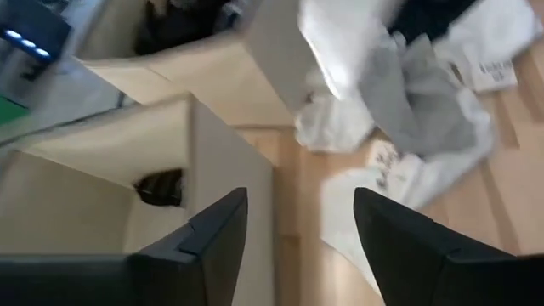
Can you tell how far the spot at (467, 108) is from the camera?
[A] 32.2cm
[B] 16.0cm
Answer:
A
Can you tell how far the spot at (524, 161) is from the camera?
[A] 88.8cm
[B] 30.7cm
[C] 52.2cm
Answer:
B
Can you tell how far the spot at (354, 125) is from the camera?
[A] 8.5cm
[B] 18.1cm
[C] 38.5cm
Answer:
C
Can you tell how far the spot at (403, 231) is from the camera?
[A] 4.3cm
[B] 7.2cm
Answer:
B
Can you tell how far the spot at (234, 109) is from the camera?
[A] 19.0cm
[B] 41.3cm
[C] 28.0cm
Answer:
B
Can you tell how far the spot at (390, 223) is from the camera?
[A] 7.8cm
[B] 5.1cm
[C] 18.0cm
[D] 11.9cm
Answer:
A
